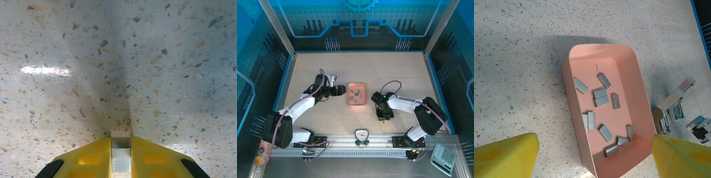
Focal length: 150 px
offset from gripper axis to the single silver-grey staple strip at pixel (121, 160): right by 0 cm / down by 1 cm
